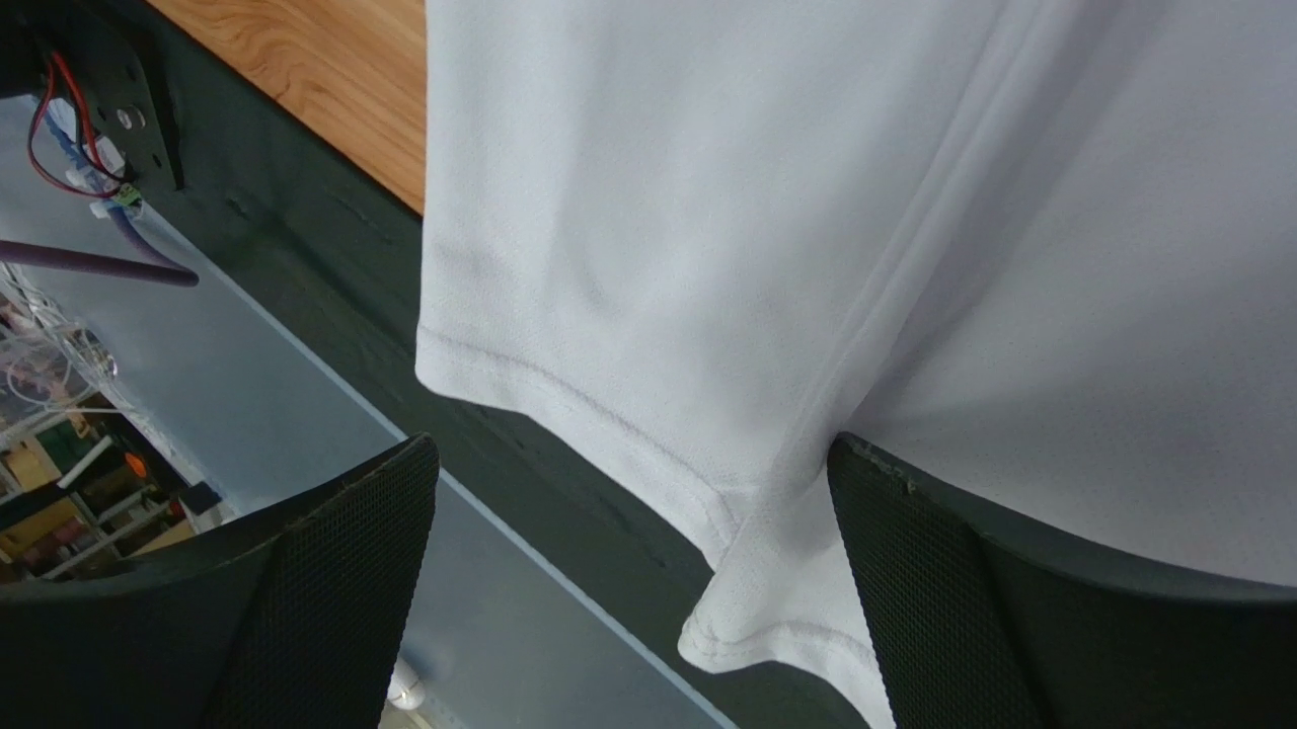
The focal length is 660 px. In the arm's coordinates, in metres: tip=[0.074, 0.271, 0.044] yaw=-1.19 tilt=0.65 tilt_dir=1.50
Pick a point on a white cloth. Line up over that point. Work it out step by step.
White cloth: at (903, 221)
Where the gripper would land: (701, 376)
Offset right in the picture: about 0.040 m
Offset up in the picture: about 0.051 m
Picture right, in the arm's axes = (cos(yaw), sin(yaw)) = (cos(-1.19), sin(-1.19)) = (0.372, -0.928)
Picture up, in the arm's axes = (-sin(yaw), cos(yaw)) = (0.928, 0.372)
Move = offset right * picture right + offset up * picture up = 0.040 * (0.372, -0.928) + 0.051 * (0.928, 0.372) = (0.062, -0.018) m
Target = tip + move = (0.074, 0.271) + (0.062, -0.018) = (0.136, 0.253) m
Length of the move = sqrt(0.062^2 + (-0.018)^2) = 0.065 m
Already lined up (within 0.02 m)? 0.065 >= 0.02, so no
